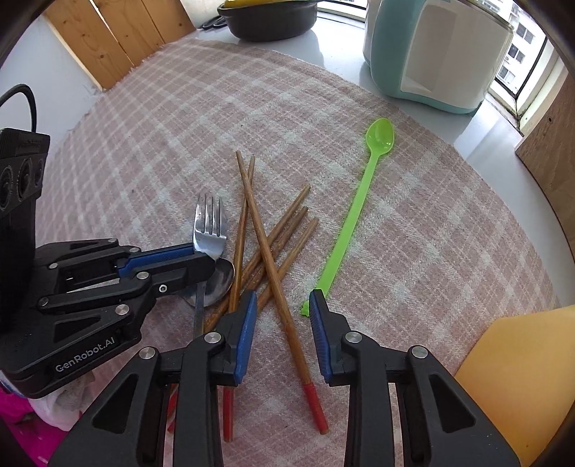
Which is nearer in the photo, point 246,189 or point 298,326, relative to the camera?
point 298,326

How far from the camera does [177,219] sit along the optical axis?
0.557ft

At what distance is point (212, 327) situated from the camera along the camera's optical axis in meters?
0.140

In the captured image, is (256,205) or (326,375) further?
(256,205)

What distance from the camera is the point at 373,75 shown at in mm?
150

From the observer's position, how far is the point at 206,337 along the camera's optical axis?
75mm

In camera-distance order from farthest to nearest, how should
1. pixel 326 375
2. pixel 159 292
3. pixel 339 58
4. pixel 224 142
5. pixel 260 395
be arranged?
pixel 339 58
pixel 224 142
pixel 260 395
pixel 159 292
pixel 326 375

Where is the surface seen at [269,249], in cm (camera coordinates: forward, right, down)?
(14.7, -0.9, 0.7)

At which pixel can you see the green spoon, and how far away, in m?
(354, 212), 0.146 m

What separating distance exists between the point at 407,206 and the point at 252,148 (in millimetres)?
134

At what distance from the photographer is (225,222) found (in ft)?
0.504

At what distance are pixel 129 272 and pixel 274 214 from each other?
106 mm

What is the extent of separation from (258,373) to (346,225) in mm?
118

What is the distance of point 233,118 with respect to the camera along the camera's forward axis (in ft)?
0.632

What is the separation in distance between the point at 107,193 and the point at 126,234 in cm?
7.7

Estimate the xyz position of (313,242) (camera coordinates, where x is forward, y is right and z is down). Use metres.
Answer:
(0.150, 0.020, 0.002)

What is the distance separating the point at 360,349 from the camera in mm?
69

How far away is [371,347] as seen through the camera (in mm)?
69
